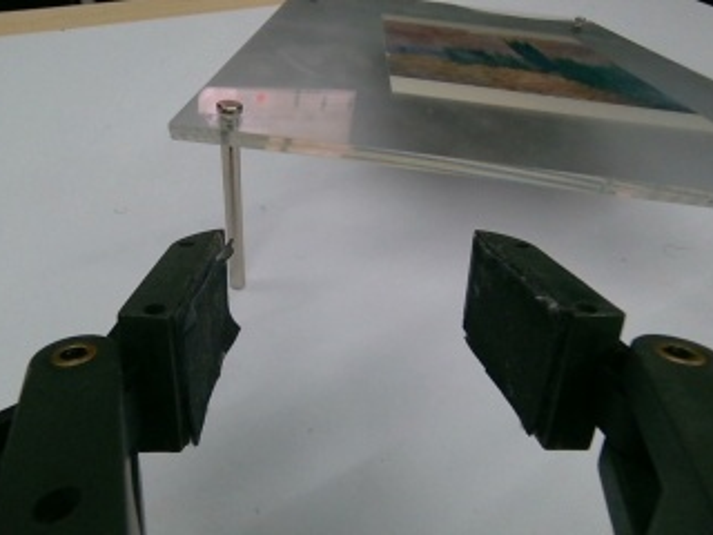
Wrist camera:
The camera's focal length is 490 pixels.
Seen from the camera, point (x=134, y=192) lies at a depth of 216 mm.
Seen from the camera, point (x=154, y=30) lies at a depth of 337 mm.
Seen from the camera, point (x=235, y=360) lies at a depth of 165 mm.
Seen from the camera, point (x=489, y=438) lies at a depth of 159 mm.
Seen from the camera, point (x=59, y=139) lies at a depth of 236 mm.
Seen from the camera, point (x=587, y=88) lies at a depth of 223 mm.
